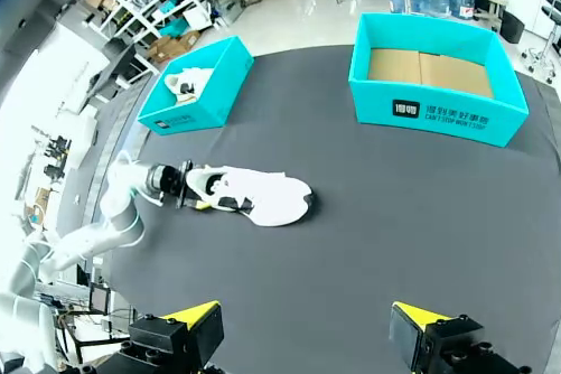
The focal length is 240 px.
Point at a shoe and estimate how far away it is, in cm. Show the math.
Pixel: (273, 199)
Edge pixels: (246, 215), (251, 170)
Span in pixels = √((251 − 246)² + (215 − 170)²) = 45 px
True span ≈ 9.6 cm
Depth = focal length × true span / span in pixels = 240 × 9.6 / 45 = 51.2 cm
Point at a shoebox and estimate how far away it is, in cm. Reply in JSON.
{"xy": [432, 74], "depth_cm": 47.2}
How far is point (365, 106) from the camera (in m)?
0.45
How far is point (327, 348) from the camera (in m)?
0.43
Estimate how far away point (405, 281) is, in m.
0.41
